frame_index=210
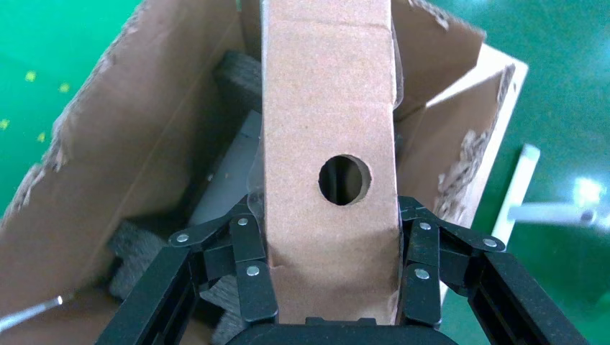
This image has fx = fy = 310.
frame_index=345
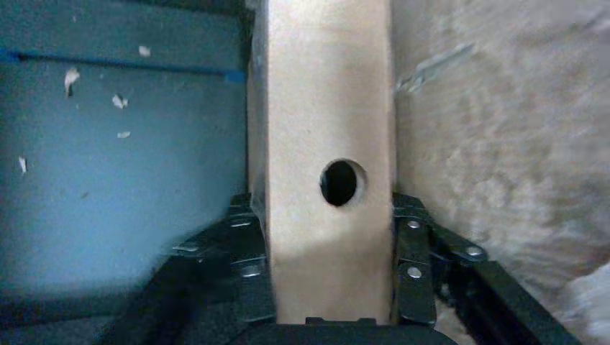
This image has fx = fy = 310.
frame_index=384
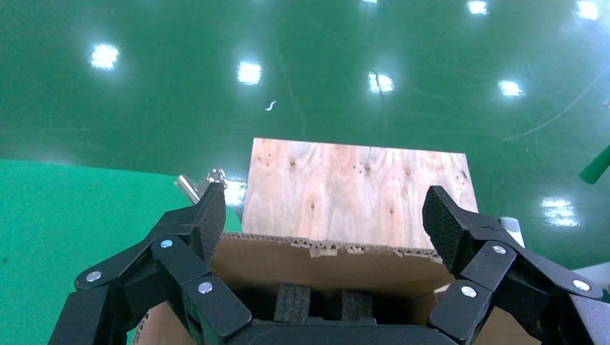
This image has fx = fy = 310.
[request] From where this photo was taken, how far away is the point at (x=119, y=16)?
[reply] 696 mm
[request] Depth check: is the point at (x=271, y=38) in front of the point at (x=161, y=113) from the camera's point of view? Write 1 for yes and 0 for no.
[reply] 0
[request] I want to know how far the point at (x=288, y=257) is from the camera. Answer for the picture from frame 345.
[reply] 109 mm
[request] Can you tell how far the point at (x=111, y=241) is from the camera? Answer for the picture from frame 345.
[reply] 236 mm
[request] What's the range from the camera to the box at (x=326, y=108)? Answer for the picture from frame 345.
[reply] 114 mm
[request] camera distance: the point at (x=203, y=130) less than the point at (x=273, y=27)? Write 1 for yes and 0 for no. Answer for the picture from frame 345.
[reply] 0
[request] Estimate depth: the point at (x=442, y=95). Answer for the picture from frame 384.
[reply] 647 mm
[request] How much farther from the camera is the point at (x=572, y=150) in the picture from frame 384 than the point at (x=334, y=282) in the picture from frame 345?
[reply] 495 mm
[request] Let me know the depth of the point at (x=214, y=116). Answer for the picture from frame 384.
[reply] 599 mm
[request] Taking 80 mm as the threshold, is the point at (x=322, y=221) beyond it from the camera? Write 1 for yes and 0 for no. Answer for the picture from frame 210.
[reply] 1
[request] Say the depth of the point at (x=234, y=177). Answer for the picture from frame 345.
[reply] 263 mm
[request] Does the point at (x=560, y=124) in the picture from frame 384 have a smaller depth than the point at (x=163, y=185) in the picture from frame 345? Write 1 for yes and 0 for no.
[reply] 0
